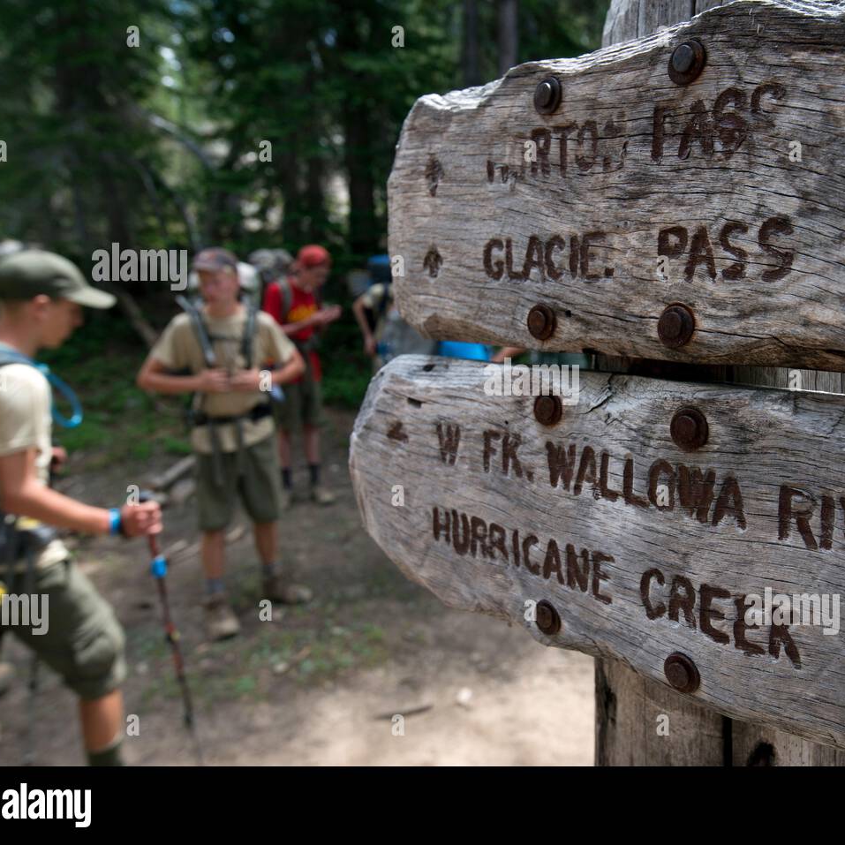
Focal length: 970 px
Operator: Compared to 0.02 m, is the trekking pole wider? Reply YES or NO.
Robot: YES
Operator: Do you think the tan t-shirt near (15, 433) or the trekking pole is closer to the camera?
Robot: the tan t-shirt
